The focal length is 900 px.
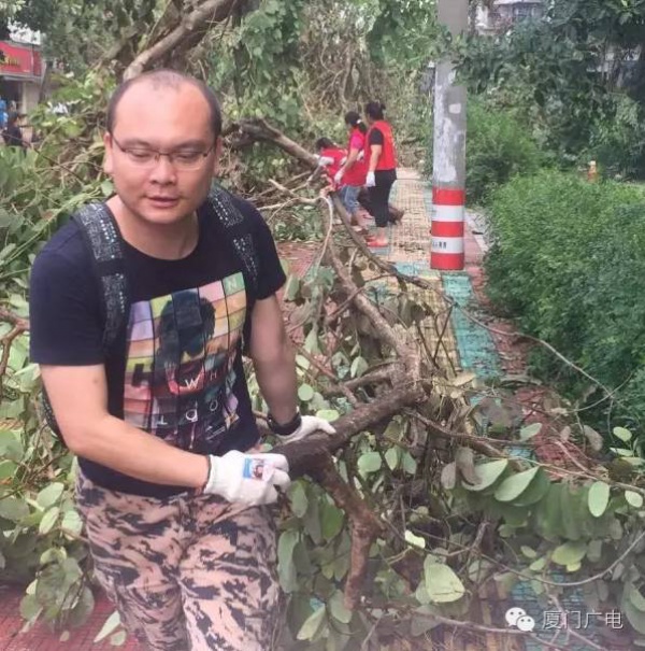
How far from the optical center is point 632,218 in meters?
5.28

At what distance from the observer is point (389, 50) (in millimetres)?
7926

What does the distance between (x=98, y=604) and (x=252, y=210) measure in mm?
1841

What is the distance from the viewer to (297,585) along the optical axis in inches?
102

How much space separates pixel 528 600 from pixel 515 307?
13.5ft

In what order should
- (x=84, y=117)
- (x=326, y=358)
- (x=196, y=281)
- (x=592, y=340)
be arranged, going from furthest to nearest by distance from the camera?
(x=84, y=117) > (x=592, y=340) > (x=326, y=358) > (x=196, y=281)

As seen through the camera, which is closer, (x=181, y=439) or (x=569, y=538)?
(x=181, y=439)

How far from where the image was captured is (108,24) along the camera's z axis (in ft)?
25.8

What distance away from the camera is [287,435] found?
2191 millimetres

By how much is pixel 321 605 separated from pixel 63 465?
111 cm

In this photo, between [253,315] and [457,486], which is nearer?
[253,315]

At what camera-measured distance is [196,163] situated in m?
1.71

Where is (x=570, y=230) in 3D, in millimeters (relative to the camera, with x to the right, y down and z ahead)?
(1531, -584, 5578)

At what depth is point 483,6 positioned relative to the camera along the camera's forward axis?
22.7 m

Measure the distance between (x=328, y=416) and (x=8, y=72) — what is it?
108ft

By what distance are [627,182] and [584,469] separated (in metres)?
7.26

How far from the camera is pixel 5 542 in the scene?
3.04 m

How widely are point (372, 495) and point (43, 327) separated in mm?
1429

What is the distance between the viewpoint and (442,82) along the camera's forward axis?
28.9 feet

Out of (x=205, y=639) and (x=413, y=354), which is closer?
(x=205, y=639)

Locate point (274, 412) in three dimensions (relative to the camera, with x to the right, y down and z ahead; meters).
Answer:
(-0.12, 0.21, 2.19)

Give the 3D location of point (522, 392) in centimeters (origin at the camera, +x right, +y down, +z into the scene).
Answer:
(115, 38, 518)

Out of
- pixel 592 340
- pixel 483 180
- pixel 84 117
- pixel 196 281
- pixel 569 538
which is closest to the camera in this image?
pixel 196 281
